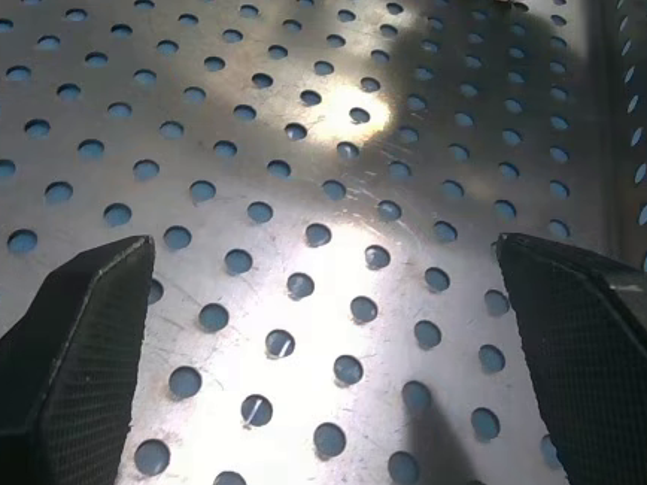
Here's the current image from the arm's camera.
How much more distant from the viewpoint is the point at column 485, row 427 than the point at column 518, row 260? 0.023 meters
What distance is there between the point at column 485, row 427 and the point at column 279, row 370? 0.044 meters
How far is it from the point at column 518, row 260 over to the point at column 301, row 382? 0.049 meters
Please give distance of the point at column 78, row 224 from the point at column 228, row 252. 0.035 meters
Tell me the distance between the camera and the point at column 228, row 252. 0.135 meters
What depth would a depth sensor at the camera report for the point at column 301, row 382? 0.121 meters
